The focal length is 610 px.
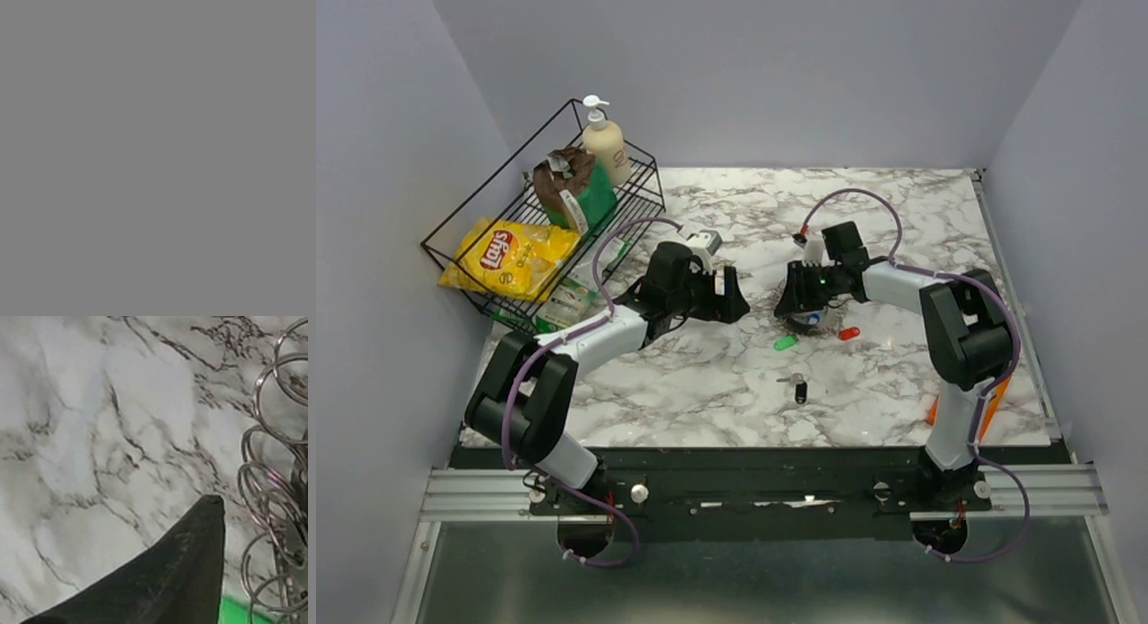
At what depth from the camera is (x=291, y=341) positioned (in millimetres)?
152

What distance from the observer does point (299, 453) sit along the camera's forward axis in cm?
15.9

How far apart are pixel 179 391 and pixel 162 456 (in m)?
0.03

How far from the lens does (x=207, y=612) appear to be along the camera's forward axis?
0.12 m

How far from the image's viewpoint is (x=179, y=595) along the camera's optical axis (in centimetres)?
9.1

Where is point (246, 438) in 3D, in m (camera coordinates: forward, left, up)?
(0.173, -0.026, 0.009)

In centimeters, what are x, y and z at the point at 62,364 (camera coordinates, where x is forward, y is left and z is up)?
(22.9, 3.2, 3.8)

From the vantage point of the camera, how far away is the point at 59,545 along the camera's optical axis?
0.27 meters

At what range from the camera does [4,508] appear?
29.3 cm

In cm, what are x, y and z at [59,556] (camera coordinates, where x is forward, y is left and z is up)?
(26.9, 3.7, -3.5)

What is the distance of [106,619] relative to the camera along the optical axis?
3.14 inches

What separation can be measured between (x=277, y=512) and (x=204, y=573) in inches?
2.53

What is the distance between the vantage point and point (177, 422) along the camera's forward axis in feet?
0.63

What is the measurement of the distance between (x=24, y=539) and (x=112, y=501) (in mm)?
73

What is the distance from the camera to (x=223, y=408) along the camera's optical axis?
177 millimetres
